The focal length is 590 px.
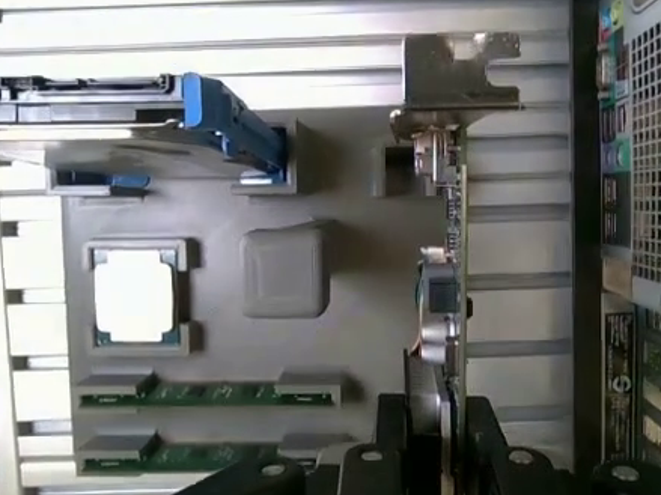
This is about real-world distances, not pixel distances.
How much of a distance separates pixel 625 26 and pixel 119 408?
31.8 centimetres

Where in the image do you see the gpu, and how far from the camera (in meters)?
(437, 291), 0.145 meters

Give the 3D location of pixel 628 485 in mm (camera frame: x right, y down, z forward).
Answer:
(50, 40, 94)

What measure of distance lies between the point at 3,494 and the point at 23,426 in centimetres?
4.4

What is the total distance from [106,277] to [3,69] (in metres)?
0.141

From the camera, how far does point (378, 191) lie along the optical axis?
29.7 centimetres

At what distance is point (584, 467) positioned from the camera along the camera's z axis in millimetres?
319

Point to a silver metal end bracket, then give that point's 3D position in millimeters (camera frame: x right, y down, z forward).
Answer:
[463,69], at (28, -38, 125)

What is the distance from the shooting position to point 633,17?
0.850 ft

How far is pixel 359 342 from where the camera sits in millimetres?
338

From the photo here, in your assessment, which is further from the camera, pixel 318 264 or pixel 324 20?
pixel 324 20

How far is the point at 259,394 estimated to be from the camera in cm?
32.9

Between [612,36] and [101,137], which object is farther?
[612,36]

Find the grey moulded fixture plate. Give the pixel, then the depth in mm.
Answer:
(210, 336), 343 mm

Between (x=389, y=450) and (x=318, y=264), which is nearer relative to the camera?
(x=389, y=450)

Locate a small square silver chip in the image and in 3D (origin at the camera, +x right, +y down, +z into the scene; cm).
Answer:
(137, 294), at (-10.3, 2.5, 33.0)

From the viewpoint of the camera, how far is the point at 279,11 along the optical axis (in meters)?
0.340

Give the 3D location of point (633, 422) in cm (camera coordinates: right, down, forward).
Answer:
(16.8, 9.7, 31.3)

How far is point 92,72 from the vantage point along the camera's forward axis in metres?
0.354

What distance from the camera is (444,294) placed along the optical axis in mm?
144

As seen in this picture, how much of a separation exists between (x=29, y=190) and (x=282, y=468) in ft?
1.033
